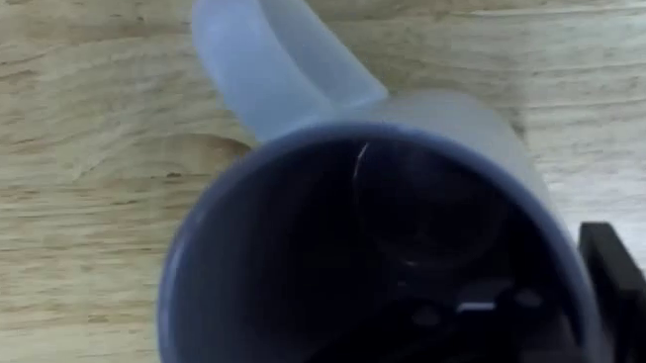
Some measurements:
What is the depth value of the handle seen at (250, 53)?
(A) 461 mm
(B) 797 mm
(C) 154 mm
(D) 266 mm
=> (C)
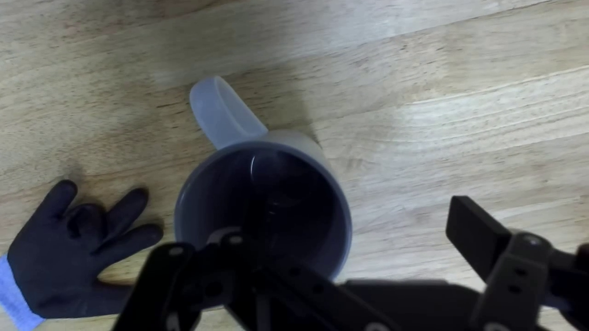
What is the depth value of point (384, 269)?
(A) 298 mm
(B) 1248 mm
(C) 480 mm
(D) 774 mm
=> (A)
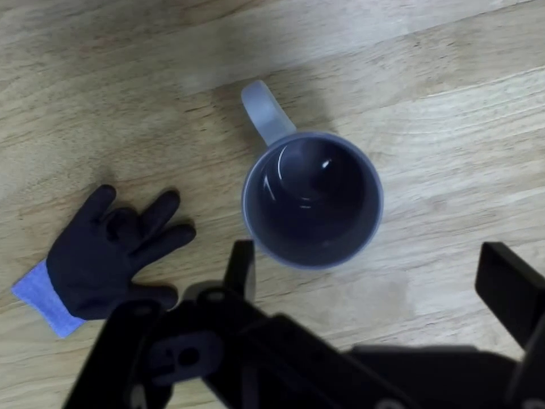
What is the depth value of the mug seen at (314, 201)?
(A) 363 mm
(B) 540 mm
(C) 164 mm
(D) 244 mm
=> (A)
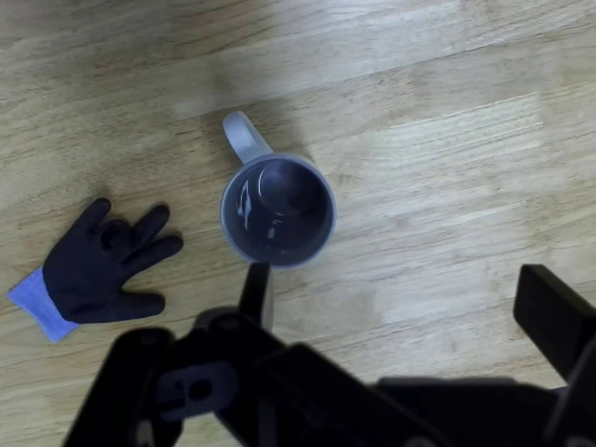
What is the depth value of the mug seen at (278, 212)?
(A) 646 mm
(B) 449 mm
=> (B)
